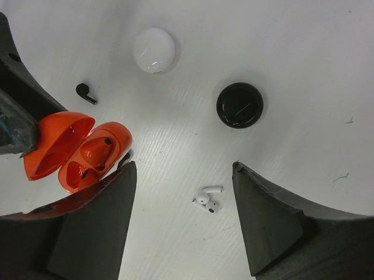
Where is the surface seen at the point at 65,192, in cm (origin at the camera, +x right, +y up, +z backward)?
(-17.4, -7.4, -32.5)

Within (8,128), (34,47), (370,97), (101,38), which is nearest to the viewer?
(8,128)

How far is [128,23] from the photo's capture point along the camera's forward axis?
0.898ft

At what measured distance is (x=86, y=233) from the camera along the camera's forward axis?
0.246 feet

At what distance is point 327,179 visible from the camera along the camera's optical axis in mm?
242

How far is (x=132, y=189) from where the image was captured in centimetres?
13.6

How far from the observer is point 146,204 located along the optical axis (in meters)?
0.30

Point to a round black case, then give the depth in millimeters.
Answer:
[239, 104], 235 millimeters

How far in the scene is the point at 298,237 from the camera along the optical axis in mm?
63

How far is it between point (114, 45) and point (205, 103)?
0.443 feet

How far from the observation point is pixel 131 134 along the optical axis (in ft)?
0.95

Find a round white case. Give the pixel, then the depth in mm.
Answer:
(154, 51), 253 mm

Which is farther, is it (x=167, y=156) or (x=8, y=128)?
(x=167, y=156)

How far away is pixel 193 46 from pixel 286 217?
231mm

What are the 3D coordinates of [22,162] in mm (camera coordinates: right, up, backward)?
(-246, -33, -338)

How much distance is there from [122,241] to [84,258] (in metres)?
0.04

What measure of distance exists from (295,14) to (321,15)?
0.97 inches

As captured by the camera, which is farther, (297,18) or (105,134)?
(297,18)

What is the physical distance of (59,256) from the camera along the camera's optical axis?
6.2 centimetres
